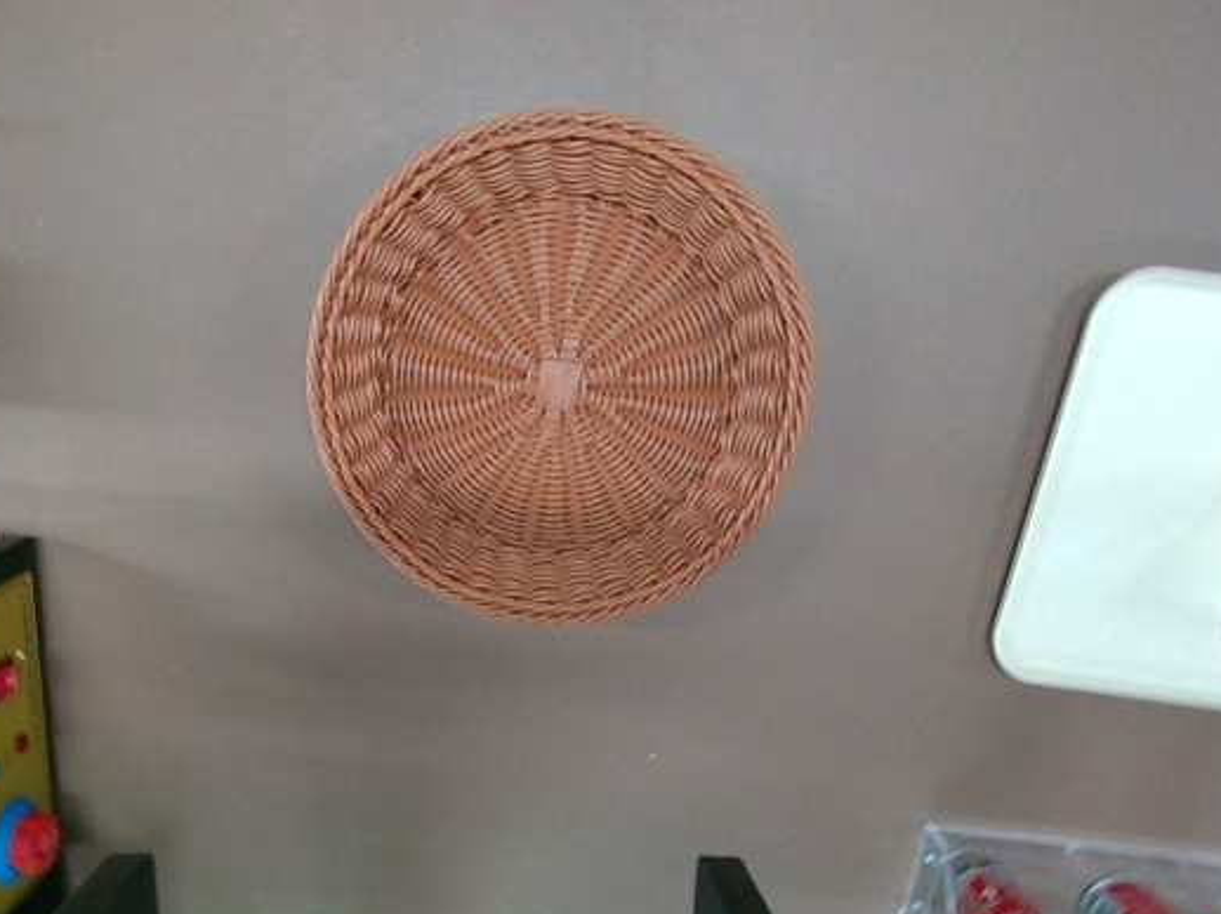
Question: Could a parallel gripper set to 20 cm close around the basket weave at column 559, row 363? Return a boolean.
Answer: false

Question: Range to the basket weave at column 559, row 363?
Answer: 56.7 cm

